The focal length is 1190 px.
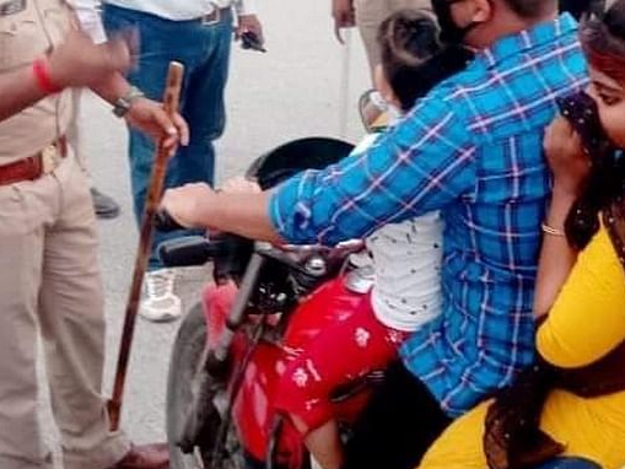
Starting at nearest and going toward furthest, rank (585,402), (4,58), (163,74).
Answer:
1. (585,402)
2. (4,58)
3. (163,74)

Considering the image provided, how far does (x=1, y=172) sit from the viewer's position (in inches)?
108

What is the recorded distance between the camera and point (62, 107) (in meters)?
2.88

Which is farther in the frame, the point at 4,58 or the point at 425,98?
the point at 4,58

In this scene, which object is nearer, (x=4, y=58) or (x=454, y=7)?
(x=454, y=7)

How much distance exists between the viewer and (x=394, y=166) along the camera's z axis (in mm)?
1877

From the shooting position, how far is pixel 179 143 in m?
2.92

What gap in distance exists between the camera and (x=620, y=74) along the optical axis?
1639 mm

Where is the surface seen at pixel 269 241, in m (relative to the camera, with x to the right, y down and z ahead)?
(-0.07, 0.01, 2.15)

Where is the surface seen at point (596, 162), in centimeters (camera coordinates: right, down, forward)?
(43, -11, 175)

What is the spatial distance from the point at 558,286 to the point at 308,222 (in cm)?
43

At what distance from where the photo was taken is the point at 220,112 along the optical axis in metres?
4.43

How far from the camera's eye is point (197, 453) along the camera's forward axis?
3.05 meters

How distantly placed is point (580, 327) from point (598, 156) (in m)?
0.26

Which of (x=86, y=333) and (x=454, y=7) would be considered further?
(x=86, y=333)

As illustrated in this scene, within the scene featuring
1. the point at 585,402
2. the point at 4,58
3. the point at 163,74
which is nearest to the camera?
the point at 585,402

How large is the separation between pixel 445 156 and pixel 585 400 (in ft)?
1.47

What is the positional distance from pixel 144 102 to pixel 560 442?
1489mm

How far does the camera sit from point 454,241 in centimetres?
206

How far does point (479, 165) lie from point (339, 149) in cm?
77

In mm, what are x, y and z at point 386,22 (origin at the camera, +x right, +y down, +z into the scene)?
(142, -413, 2297)

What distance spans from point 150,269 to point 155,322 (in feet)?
0.67

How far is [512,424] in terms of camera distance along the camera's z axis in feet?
6.26
